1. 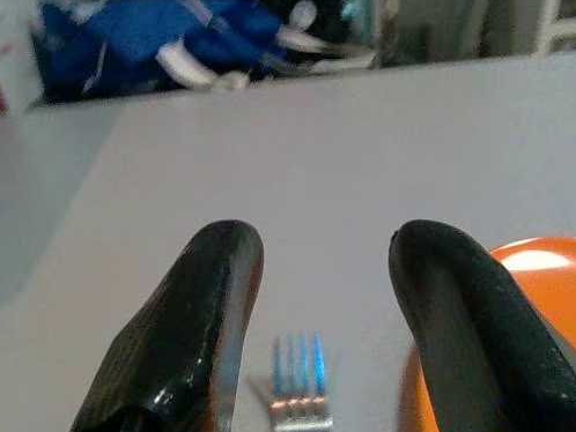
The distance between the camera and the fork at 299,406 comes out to 209 mm.
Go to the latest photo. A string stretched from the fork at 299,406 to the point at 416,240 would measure 144 mm.
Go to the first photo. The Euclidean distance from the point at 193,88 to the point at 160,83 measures 60 mm.
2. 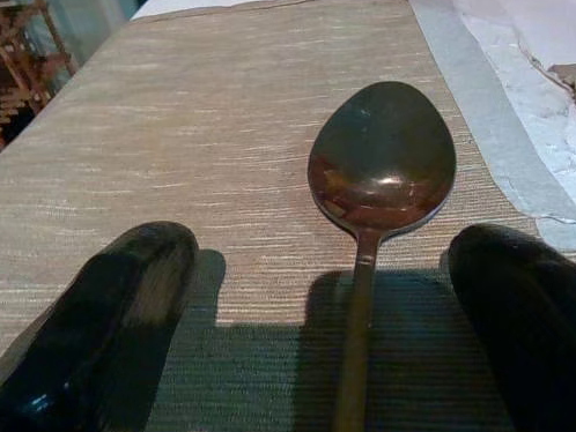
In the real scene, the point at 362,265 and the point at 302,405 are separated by 36 mm, point to point.
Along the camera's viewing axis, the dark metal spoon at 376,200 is 123 mm out.
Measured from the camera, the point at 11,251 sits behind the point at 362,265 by 21 mm.
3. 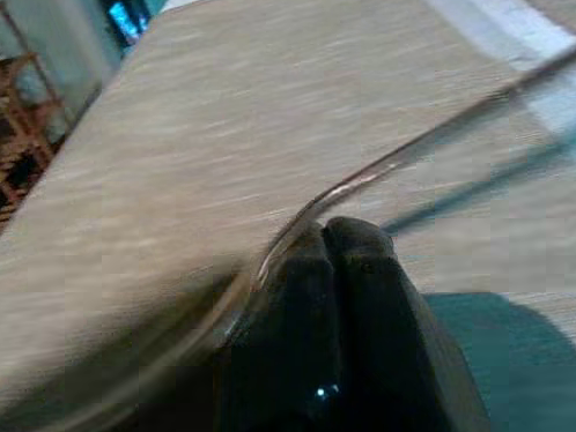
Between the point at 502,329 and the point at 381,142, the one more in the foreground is the point at 502,329.
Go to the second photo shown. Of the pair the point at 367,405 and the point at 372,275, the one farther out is the point at 372,275.
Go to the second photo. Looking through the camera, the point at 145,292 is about 77 mm away.
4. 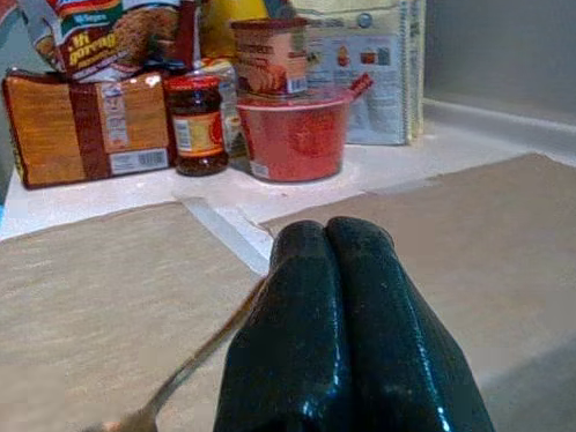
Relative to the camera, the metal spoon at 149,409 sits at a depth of 218 mm.
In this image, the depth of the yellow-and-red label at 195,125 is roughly 499 mm.
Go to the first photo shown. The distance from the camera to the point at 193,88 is 685 mm.
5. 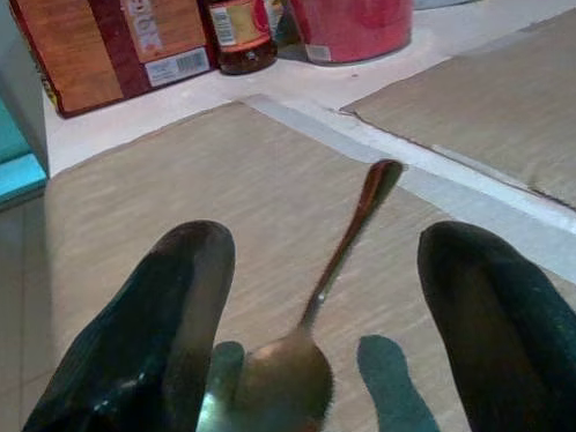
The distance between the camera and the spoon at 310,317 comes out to 184 mm.
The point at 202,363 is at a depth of 83 mm.
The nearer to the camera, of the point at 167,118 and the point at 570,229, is the point at 570,229.
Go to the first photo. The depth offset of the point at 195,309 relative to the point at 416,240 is -23 mm.
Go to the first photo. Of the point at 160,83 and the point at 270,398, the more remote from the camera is the point at 160,83.
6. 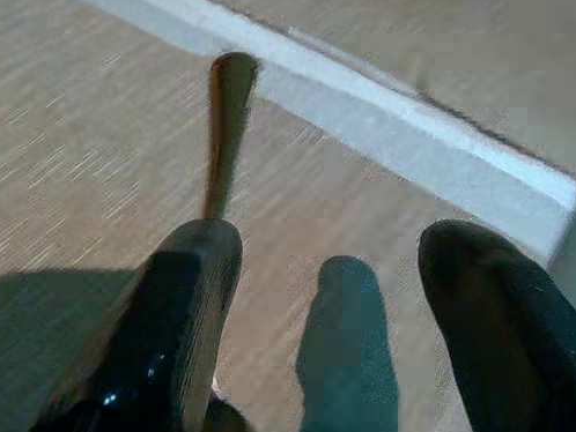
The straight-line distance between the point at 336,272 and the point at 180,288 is 71 mm.
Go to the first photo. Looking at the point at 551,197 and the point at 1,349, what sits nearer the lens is the point at 1,349.
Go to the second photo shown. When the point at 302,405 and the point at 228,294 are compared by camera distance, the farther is the point at 228,294.
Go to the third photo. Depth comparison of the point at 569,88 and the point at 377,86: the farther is the point at 377,86.
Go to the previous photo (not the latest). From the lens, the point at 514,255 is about 80 mm away.
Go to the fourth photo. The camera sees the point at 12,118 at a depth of 476 mm.
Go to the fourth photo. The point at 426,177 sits 475 mm from the camera.
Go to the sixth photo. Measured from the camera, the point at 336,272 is 135 mm away.
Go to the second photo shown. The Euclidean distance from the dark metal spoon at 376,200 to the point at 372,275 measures 22 mm.
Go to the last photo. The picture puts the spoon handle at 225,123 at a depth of 163 mm.
